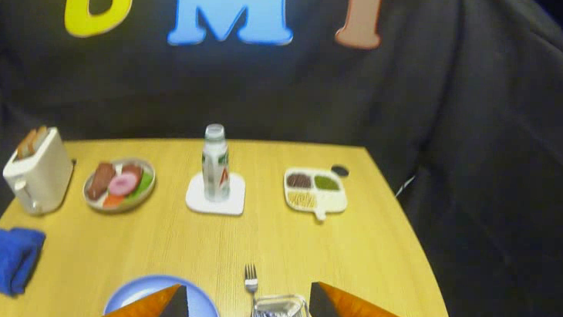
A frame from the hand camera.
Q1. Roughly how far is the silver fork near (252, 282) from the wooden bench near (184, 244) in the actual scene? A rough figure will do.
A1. 171 millimetres

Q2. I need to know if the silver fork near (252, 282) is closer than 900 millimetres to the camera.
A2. yes

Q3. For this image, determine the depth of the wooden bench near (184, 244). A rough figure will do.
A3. It's about 453 millimetres away.

